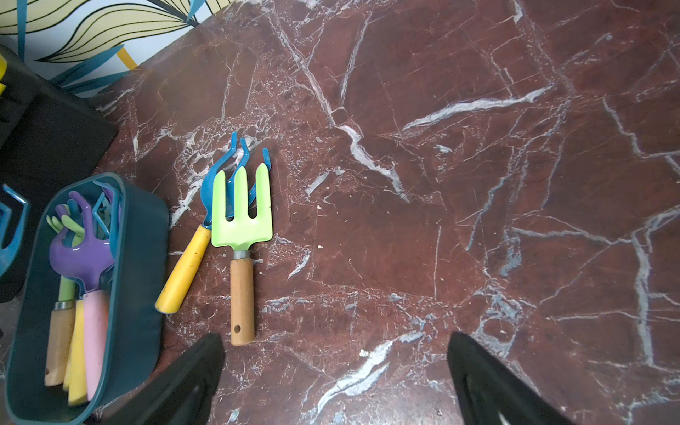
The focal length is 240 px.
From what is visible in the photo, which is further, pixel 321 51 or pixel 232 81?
pixel 232 81

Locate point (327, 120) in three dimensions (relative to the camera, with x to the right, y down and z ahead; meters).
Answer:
(-0.008, -0.097, 0.285)

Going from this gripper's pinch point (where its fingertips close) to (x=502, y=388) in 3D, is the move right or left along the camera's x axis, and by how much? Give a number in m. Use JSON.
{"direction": "right", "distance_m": 0.046}

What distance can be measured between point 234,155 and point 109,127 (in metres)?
0.265

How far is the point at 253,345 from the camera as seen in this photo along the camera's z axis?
254 millimetres

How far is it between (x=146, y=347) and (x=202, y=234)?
0.426 feet

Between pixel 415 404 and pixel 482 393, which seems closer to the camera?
pixel 482 393

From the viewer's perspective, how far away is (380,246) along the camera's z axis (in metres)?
0.234

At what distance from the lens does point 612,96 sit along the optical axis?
0.657 feet

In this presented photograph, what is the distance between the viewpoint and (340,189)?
0.261 meters

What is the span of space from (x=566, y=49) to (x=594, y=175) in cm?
11.5

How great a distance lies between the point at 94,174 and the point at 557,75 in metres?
0.649

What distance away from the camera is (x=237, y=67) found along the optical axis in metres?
0.355

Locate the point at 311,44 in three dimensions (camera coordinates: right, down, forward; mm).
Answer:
(-30, -205, 319)

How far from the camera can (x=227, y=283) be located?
0.920 feet

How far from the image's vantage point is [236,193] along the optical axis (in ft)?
0.937

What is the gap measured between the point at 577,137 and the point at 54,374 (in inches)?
23.07

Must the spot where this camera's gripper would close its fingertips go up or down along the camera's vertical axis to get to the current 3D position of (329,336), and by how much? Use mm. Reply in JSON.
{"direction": "down", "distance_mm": 64}

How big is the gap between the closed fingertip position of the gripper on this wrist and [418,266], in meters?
0.146

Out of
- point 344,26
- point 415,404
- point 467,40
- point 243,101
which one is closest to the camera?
point 415,404

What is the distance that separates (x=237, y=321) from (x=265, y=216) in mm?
105

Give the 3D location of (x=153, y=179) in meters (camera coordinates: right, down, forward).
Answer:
(-0.271, -0.041, 0.360)

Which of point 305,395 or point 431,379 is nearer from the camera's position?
point 431,379

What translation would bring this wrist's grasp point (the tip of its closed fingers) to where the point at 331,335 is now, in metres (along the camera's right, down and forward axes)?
(-0.003, 0.064, 0.135)

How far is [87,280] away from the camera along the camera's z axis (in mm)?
269

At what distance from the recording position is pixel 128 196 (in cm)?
27.4

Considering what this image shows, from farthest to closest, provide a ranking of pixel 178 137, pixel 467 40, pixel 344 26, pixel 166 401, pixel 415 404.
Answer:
1. pixel 178 137
2. pixel 344 26
3. pixel 467 40
4. pixel 415 404
5. pixel 166 401
